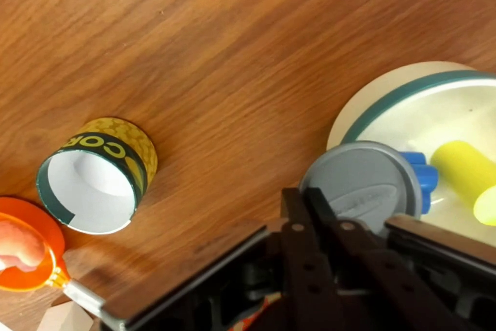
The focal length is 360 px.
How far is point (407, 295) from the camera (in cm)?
8.1
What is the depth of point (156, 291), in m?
0.089
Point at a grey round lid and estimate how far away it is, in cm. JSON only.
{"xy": [364, 176], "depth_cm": 17.1}
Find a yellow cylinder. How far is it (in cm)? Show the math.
Pixel: (475, 179)
Edges: (465, 203), (495, 163)
Apparent size = √((495 − 465)² + (203 − 163)²) = 50 px
True size ≈ 3.1 cm
Distance from the camera = focal length × true size / apparent size = 360 × 3.1 / 50 = 22.3 cm
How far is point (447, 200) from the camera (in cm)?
24.3
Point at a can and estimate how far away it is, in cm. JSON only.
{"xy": [124, 142], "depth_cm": 23.8}
